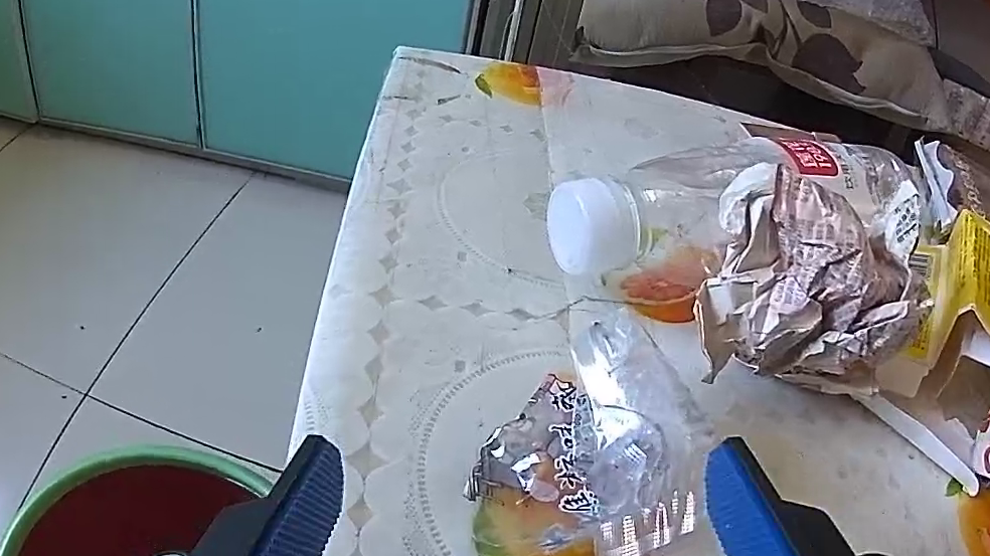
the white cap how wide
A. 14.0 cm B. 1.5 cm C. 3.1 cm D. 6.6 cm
C. 3.1 cm
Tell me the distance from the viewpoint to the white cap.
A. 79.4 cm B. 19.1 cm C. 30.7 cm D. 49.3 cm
B. 19.1 cm
